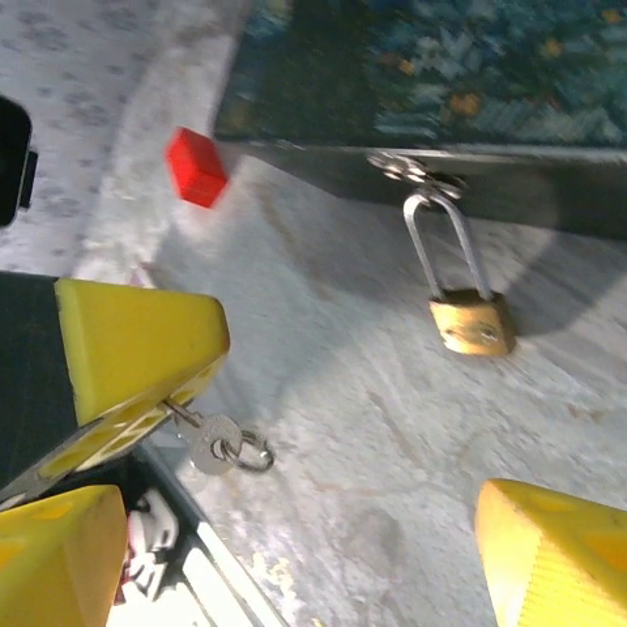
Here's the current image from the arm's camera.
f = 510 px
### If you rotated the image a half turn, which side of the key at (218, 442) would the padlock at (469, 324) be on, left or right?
Left

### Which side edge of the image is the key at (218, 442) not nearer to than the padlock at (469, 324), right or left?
Right

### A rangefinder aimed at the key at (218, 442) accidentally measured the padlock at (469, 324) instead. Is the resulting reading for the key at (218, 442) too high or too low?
Too high

